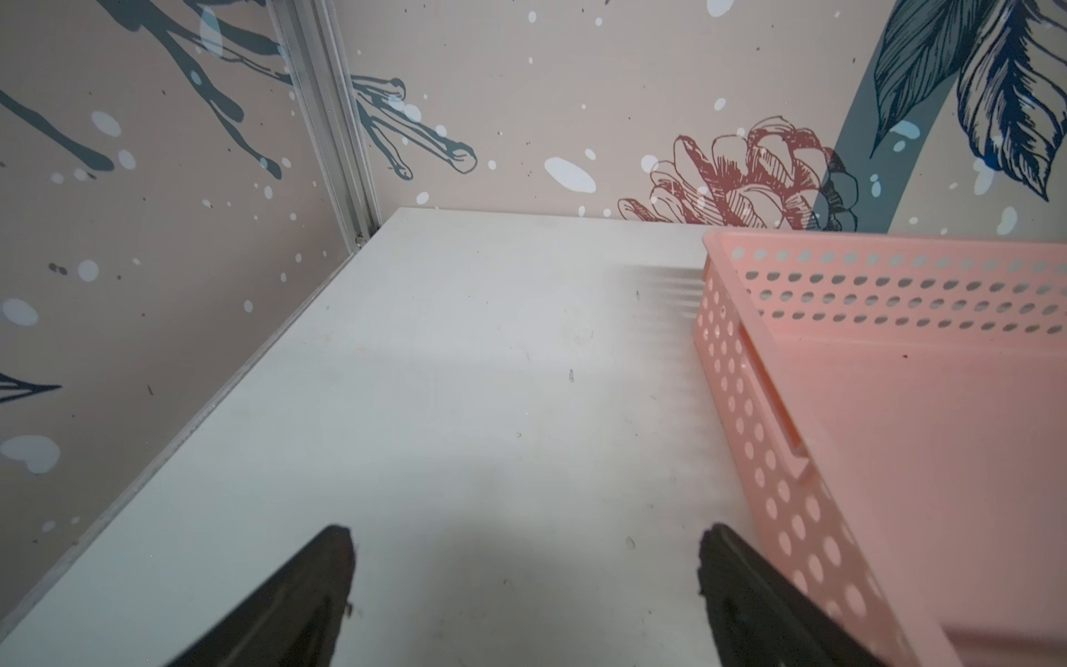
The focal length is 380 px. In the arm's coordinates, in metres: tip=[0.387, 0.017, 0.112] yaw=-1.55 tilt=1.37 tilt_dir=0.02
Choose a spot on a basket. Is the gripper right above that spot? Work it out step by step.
Basket: at (808, 520)
Where the gripper would land: (528, 656)
Error right in the picture ≈ 0.113 m
Error up in the picture ≈ 0.030 m
Picture right, in the arm's axes = (cos(yaw), sin(yaw)) = (cos(-1.55), sin(-1.55)) = (0.021, -1.000)
Picture up, in the arm's axes = (-sin(yaw), cos(yaw)) = (1.000, 0.021)
Move = error right × picture right + error up × picture up = 0.113 × (0.021, -1.000) + 0.030 × (1.000, 0.021) = (0.032, -0.112) m
New position = tip + move = (0.387, 0.017) + (0.032, -0.112) = (0.419, -0.095) m
Length of the move = √(0.032² + (-0.112)²) = 0.116 m
Lined up (within 0.02 m)? 0.116 ≥ 0.02, so no
